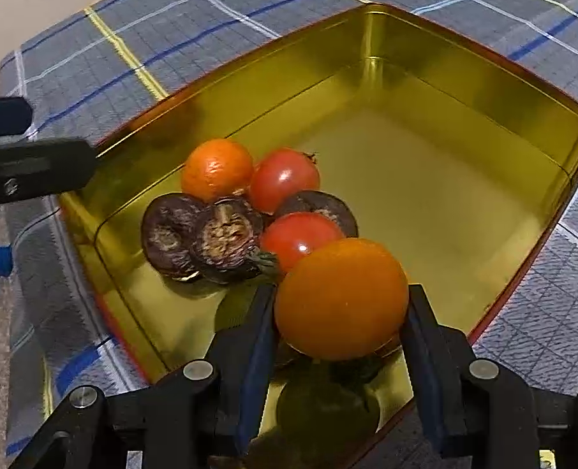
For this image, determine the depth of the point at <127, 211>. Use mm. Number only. 209
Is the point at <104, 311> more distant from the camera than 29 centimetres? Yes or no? no
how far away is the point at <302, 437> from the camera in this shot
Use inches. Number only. 4.8
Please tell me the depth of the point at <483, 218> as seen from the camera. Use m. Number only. 0.186
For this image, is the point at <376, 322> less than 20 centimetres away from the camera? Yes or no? yes
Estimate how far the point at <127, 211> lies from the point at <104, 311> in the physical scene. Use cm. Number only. 9.3
